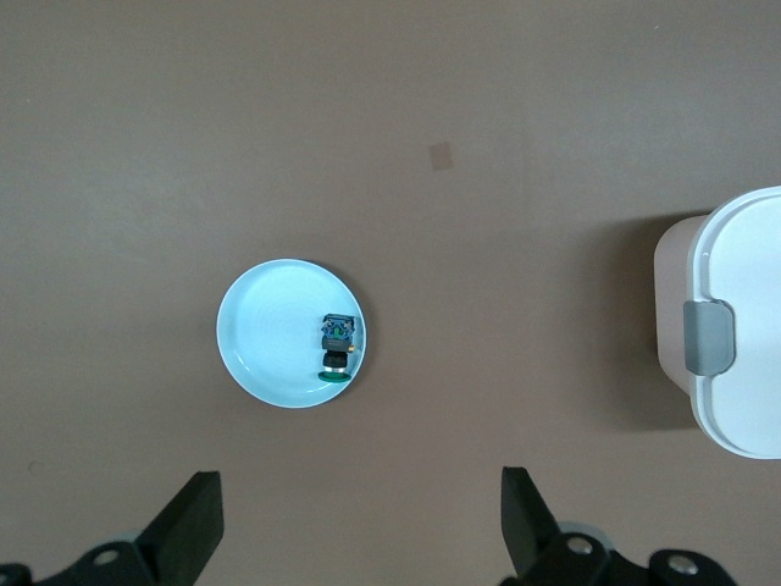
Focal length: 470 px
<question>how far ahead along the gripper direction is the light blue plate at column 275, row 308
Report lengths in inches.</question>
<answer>16.7 in</answer>
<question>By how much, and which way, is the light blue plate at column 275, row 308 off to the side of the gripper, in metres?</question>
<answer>left by 0.138 m</answer>
